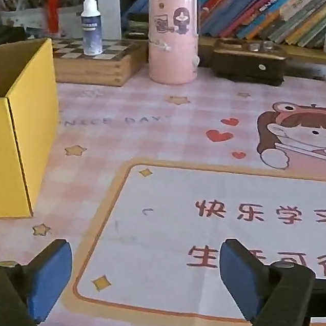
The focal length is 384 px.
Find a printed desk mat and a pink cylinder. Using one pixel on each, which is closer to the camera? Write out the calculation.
Printed desk mat: pixel (311, 225), depth ≈ 31.9 cm
Pink cylinder: pixel (173, 35), depth ≈ 59.3 cm
Compare the depths: 31.9 < 59.3
Answer: printed desk mat
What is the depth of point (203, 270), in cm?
28.0
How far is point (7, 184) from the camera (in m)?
0.317
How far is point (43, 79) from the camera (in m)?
0.416
